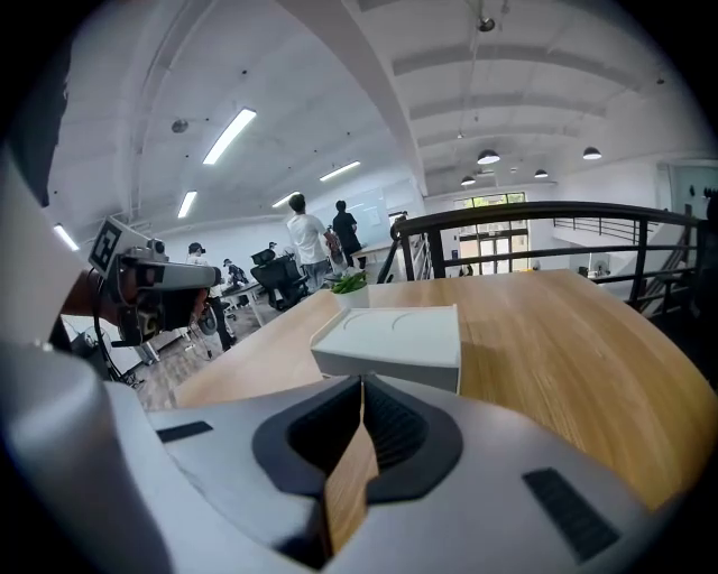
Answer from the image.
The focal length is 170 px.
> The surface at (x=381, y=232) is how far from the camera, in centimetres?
approx. 483.1 cm
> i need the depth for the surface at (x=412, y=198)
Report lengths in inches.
approx. 173.1 in
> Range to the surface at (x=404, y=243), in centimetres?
approx. 83.1 cm
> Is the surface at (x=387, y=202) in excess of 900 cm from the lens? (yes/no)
no
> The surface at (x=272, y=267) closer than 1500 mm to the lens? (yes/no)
no
